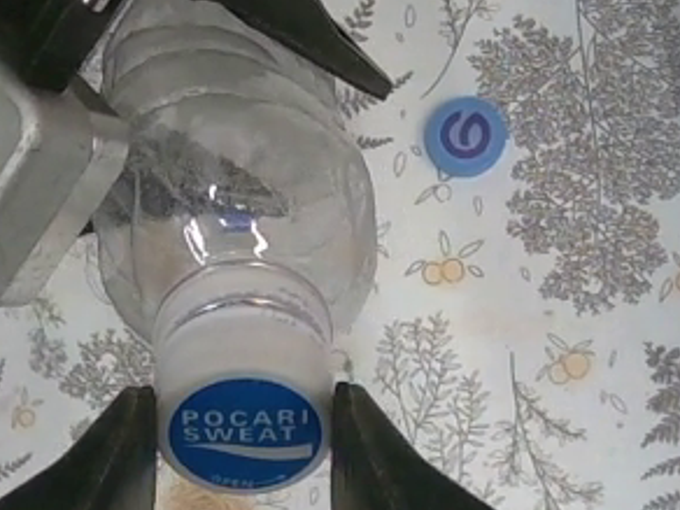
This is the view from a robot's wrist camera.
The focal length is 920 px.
Which direction, right or left, is a sideways-moving arm going if it passes over the labelled bottle @ [236, 227] before the small round blue plastic cap @ [469, 126]?

right

If the rule is 'grab the small round blue plastic cap @ [469, 126] unless it is farther from the camera than the labelled bottle @ [236, 227]', should the small round blue plastic cap @ [469, 126] be grabbed?

no

Turned upside down by a half turn, would the image show the small round blue plastic cap @ [469, 126] in its right half?

no

Which half, top or bottom, does the labelled bottle @ [236, 227] occupy after the frame is given a three-quarter turn anticlockwise?

top

For a loop over y counting down from height-1 in top-left-origin pixel coordinates, which is reached first, the labelled bottle @ [236, 227] or the small round blue plastic cap @ [469, 126]?

the labelled bottle

Suppose the small round blue plastic cap @ [469, 126] were placed in the labelled bottle @ [236, 227]'s spot. Would it appear smaller in the camera image than it does now?

no

